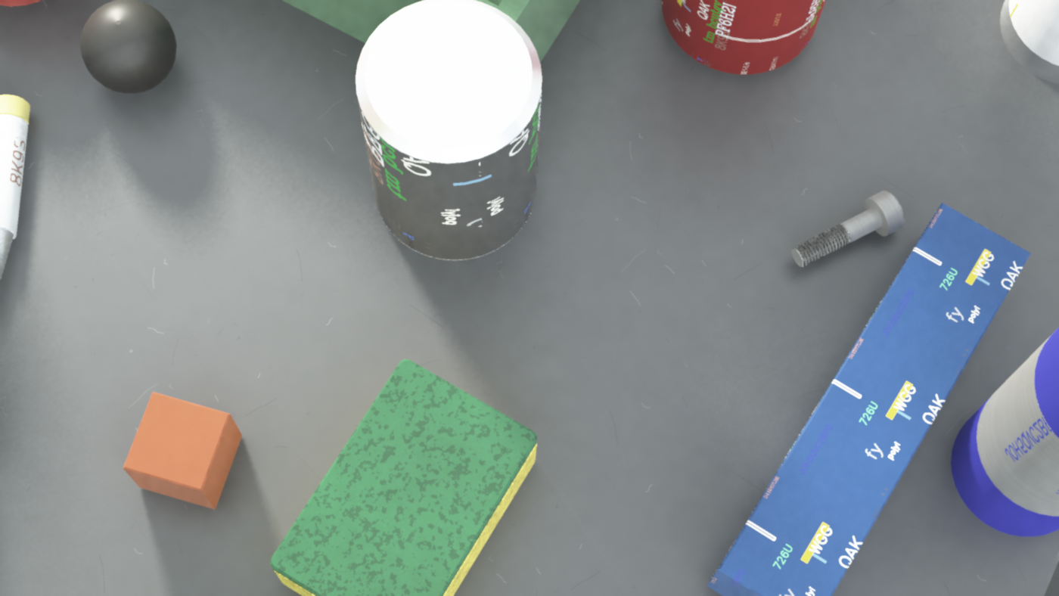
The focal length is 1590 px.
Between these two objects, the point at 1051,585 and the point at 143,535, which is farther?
the point at 1051,585

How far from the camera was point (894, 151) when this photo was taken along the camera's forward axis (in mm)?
743

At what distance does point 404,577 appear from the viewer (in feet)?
2.073

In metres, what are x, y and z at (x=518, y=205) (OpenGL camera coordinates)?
(-0.005, 0.040, -0.691)

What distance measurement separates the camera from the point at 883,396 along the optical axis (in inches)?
26.06

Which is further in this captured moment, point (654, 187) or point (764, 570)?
point (654, 187)

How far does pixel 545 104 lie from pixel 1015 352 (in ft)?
0.793

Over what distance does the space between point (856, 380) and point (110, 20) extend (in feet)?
1.193

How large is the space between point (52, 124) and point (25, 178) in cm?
2.9

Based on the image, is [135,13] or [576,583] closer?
[576,583]

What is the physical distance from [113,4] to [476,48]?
0.190m

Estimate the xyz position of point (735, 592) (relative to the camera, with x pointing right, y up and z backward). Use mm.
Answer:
(84, -120, -650)

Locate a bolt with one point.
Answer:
(873, 218)

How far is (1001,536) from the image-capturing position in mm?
680

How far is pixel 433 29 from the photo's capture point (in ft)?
2.087

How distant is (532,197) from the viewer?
0.713m

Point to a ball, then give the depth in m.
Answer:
(128,46), 0.710 m

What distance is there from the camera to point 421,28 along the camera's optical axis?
0.636 metres

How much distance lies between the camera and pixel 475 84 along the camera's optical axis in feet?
2.059
